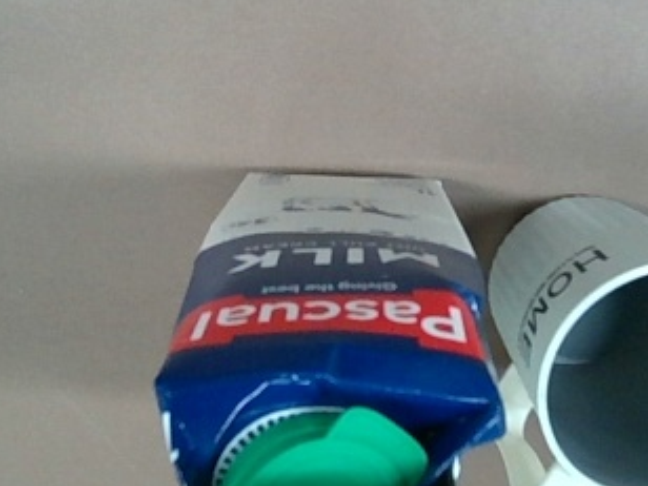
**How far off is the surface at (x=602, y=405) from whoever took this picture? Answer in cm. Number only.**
31.0

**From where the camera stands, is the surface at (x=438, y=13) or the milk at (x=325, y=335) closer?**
milk at (x=325, y=335)

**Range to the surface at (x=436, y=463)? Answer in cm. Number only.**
13.5

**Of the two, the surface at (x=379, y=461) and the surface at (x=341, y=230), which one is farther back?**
surface at (x=341, y=230)

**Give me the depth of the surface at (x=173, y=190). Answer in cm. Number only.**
32.6

